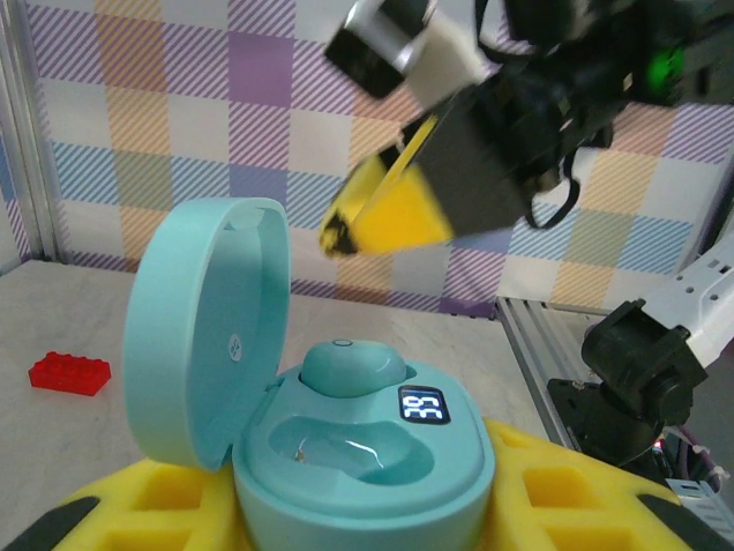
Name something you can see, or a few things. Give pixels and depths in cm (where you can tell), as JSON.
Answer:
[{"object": "open teal charging case", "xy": [368, 462], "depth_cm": 6.8}, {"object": "lid", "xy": [201, 328]}, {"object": "small display", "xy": [422, 404], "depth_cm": 7.8}]

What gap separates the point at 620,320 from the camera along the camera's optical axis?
0.409 meters

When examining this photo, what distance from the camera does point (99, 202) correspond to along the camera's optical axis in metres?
0.703

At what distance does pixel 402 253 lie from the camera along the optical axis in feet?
2.368

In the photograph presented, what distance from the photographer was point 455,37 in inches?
8.85

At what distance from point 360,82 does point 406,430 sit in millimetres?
216

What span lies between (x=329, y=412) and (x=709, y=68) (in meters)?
0.279

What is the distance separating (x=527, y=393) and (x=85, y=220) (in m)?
0.704

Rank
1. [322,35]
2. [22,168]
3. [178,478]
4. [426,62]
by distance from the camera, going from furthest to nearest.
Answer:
1. [22,168]
2. [322,35]
3. [426,62]
4. [178,478]

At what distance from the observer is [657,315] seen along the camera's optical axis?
1.274 ft

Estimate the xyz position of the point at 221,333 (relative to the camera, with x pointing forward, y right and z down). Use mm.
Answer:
(69, -22, 9)

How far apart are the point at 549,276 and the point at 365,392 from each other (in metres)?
0.710

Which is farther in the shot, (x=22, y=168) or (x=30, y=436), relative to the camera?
(x=22, y=168)

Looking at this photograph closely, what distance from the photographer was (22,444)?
38.0 cm

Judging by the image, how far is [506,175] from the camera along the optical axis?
19.8 cm

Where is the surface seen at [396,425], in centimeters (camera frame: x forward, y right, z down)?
(7.1, 0.5, 2.4)

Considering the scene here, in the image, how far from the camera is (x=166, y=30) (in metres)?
0.597

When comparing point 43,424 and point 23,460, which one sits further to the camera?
point 43,424
